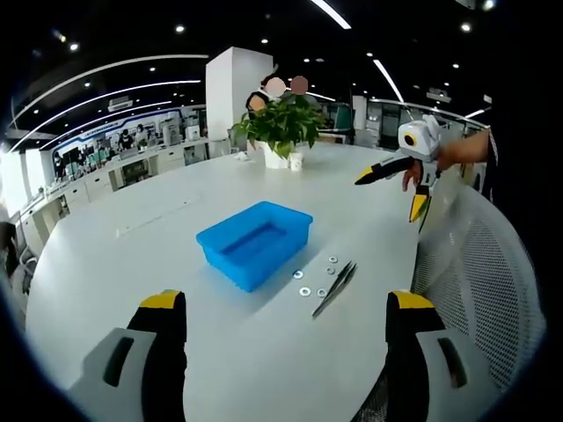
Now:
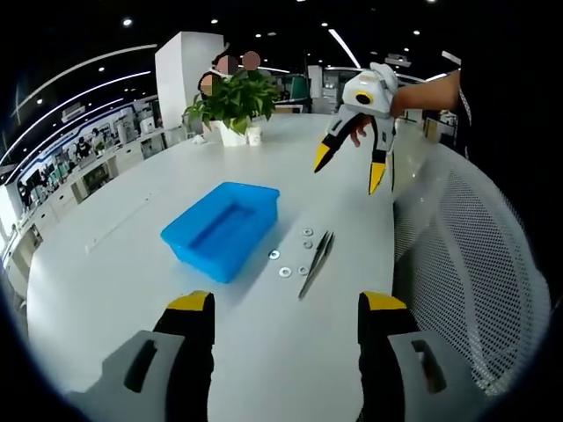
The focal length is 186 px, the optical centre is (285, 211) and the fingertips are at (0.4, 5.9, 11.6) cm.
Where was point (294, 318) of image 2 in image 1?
[305, 333]
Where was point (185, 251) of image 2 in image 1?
[216, 257]
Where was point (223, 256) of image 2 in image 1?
[250, 267]
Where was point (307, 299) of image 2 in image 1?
[320, 319]
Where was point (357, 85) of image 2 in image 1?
[405, 128]
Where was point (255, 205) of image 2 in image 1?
[288, 227]
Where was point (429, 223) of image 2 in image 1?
[448, 265]
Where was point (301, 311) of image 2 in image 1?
[315, 328]
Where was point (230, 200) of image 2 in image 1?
[266, 218]
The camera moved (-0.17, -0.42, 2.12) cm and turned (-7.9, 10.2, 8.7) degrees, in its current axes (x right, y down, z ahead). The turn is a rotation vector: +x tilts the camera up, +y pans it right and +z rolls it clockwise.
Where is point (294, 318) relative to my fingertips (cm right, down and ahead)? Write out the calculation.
In image 1: (305, 333)
Lens distortion: too large to triangulate
Depth ≈ 17.8 cm
Right of the camera ≈ 1.0 cm
Down from the camera ≈ 11.7 cm
From the fingertips = (right, down, depth) − fingertips = (1.0, 11.7, 17.8) − (0.4, 5.9, 11.6) = (0.6, 5.8, 6.2) cm
Between the fingers? no
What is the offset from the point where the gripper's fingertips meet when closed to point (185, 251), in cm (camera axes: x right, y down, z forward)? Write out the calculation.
In image 1: (216, 257)
Lens distortion: too large to triangulate
Depth ≈ 20.6 cm
Right of the camera ≈ -12.6 cm
Down from the camera ≈ 5.1 cm
From the fingertips = (right, down, depth) − fingertips = (-12.6, 5.1, 20.6) − (0.4, 5.9, 11.6) = (-13.0, -0.8, 9.0) cm
Between the fingers? no
